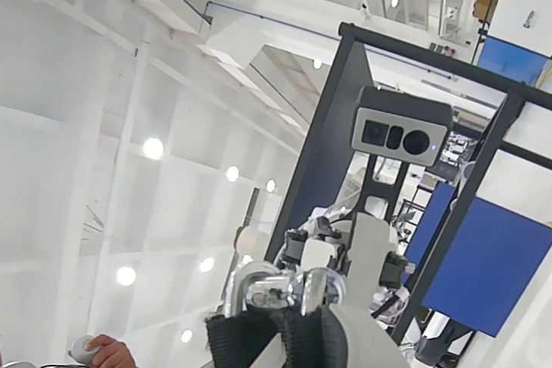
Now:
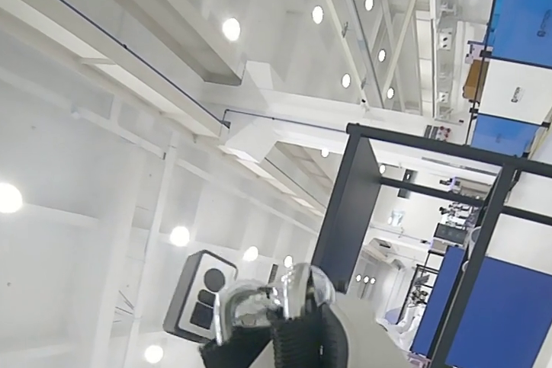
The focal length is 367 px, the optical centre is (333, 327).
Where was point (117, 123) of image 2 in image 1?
[82, 10]
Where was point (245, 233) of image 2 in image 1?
[226, 150]
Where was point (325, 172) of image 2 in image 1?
[316, 87]
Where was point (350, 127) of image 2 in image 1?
[343, 28]
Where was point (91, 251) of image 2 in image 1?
[55, 160]
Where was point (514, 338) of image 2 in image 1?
[493, 285]
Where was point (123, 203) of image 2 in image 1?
[88, 105]
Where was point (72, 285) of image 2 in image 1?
[34, 196]
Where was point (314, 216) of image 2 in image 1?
[300, 136]
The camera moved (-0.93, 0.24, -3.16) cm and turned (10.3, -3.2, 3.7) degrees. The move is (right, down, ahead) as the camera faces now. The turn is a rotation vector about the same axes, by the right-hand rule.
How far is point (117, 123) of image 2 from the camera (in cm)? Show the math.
Same point in image 1: (82, 10)
Lens distortion: too large to triangulate
Depth ≈ 329.7 cm
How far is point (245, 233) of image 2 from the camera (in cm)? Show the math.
Same point in image 1: (226, 150)
Lens distortion: small
With the camera's turn undone = (226, 150) rotated by (-10.3, 3.2, -3.7) degrees = (246, 233)
Disparity in x = 246 − 245 = 1 px, too small to triangulate
Depth ≈ 522.8 cm
